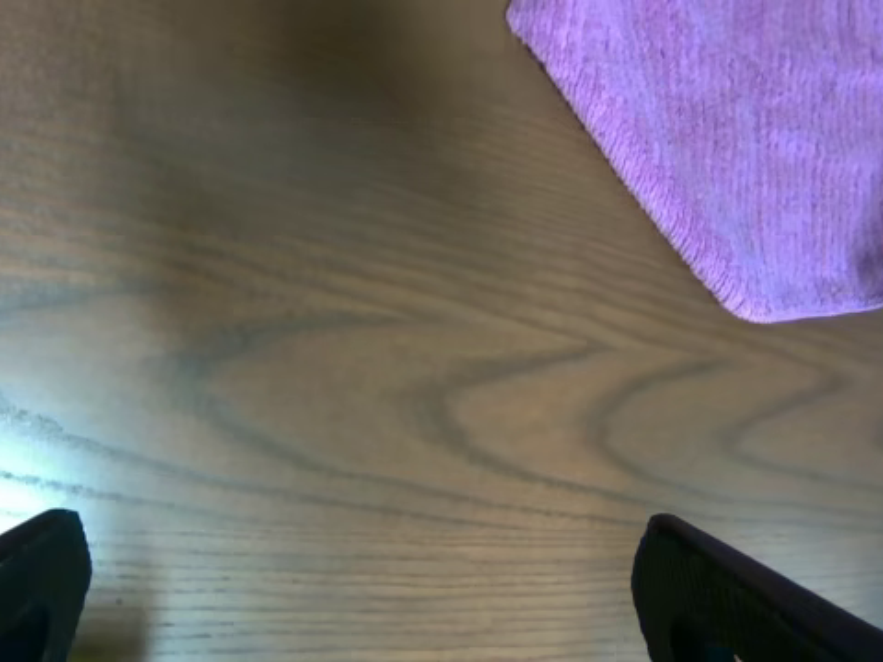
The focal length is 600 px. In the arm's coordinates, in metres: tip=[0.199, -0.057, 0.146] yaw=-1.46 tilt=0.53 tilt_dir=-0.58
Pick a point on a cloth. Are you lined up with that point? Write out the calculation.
Cloth: pixel (745, 100)
Where the gripper would land: (216, 395)
Gap right in the image ≈ 0.282 m
Gap up in the image ≈ 0.150 m
Image right, in the arm's axes = (cos(yaw), sin(yaw)) = (cos(-1.46), sin(-1.46)) = (0.111, -0.994)
Image up, in the arm's axes = (-sin(yaw), cos(yaw)) = (0.994, 0.111)
Move = gap right × image right + gap up × image up = 0.282 × (0.111, -0.994) + 0.150 × (0.994, 0.111) = (0.180, -0.264) m
Goal = tip + move = (0.199, -0.057) + (0.180, -0.264) = (0.379, -0.321) m
Length of the move = √(0.180² + (-0.264)²) = 0.320 m
Lined up (within 0.02 m)? 0.320 ≥ 0.02, so no
